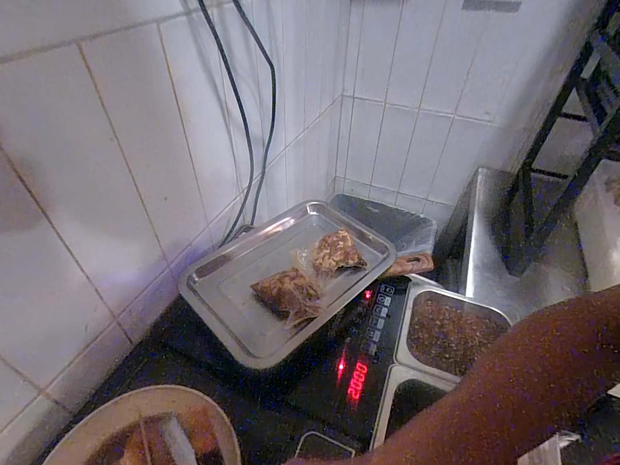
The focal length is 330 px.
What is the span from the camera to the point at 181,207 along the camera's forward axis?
1.641 ft

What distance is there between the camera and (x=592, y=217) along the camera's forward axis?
68.6 cm

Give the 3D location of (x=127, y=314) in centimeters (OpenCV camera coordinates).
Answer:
(-25.1, 11.4, 45.8)

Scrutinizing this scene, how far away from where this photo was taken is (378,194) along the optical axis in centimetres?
117.4

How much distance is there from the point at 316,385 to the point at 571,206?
656mm

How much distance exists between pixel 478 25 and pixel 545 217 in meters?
0.485

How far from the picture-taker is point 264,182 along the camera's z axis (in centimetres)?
76.8

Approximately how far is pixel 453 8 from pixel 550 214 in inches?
21.17

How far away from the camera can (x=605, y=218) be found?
2.214 feet

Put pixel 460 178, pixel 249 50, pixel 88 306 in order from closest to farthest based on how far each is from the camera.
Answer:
pixel 88 306 → pixel 249 50 → pixel 460 178

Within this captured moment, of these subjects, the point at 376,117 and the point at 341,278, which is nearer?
the point at 341,278

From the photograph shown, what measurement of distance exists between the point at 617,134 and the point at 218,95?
1.927 ft

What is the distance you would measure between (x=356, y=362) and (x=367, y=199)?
0.801 meters

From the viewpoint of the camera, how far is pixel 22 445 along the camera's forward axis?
0.366 meters

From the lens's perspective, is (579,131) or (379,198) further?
(379,198)

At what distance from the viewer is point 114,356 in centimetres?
45.1

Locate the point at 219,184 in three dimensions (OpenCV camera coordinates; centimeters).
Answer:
(-15.8, -8.3, 57.5)

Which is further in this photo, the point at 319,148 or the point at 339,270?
the point at 319,148

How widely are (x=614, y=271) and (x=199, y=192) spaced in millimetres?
738

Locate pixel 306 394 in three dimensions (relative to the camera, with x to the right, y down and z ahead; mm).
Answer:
(-5, 215, 441)

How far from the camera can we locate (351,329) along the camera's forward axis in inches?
20.01

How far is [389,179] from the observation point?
3.702 ft

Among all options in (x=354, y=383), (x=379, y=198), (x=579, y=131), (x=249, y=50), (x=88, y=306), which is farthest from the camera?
(x=379, y=198)
